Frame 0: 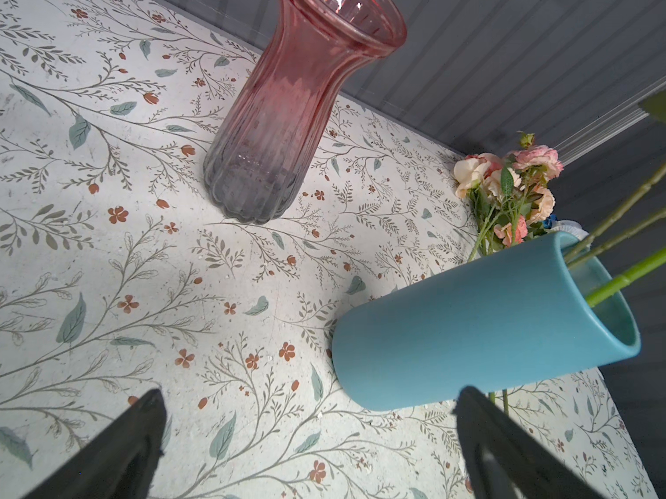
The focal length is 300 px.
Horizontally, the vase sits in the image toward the right.
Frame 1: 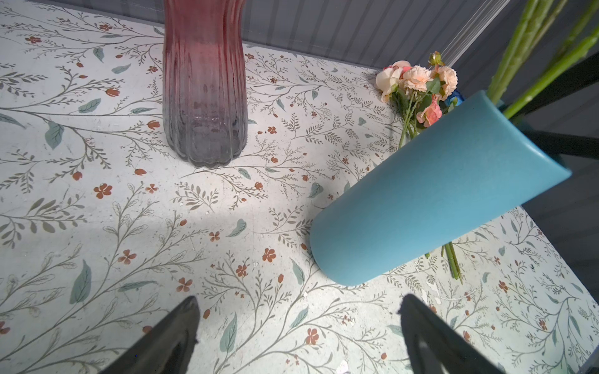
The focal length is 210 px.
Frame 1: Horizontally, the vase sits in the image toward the left.
